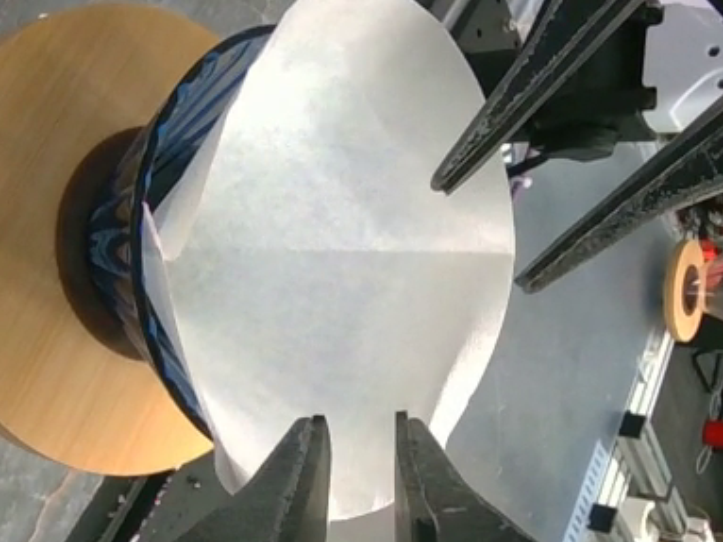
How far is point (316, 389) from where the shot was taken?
199 millimetres

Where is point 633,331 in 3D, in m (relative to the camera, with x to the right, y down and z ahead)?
(0.301, 0.068, 0.898)

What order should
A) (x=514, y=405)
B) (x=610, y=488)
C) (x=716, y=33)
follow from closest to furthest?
(x=716, y=33), (x=514, y=405), (x=610, y=488)

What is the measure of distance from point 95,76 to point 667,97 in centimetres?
36.1

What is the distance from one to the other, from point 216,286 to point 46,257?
42mm

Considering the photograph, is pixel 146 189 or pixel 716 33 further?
pixel 716 33

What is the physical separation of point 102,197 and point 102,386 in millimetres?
46

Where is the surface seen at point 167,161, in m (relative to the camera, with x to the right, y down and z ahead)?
(-0.035, -0.020, 0.150)

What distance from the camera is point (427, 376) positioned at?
200 mm

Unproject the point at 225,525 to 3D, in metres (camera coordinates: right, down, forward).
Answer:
(-0.015, 0.029, 0.090)

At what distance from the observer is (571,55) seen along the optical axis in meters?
0.161

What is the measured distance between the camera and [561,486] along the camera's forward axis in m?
0.771

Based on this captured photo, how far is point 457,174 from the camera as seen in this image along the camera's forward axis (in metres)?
0.180

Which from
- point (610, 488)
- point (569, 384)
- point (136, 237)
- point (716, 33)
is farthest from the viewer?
point (610, 488)

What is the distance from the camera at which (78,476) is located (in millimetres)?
360

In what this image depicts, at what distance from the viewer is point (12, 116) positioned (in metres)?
0.182

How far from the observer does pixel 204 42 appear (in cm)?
22.4

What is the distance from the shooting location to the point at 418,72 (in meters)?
0.188

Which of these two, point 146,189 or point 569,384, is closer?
point 146,189

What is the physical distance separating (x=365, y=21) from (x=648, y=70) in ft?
1.126

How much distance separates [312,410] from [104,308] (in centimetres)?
5.7

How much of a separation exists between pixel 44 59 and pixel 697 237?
38.04 inches

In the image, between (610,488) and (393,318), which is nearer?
(393,318)
